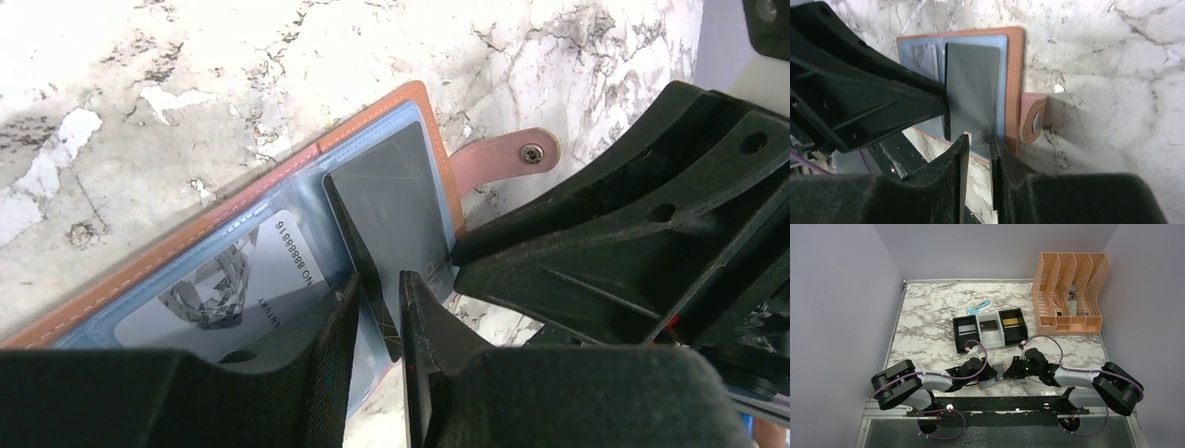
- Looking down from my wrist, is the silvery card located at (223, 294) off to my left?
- yes
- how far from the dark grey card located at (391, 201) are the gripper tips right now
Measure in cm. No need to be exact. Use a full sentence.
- The Euclidean distance from the gripper fingertips to the dark grey card located at (391, 201) is 3 cm.
